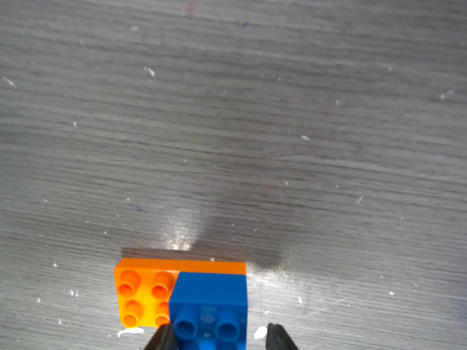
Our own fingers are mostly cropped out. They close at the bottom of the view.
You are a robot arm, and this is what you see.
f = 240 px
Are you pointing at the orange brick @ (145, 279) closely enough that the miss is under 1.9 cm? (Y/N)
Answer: N.
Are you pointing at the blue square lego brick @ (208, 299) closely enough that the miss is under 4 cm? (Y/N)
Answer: Y.
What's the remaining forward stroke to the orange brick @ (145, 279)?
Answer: It's 2.0 cm.
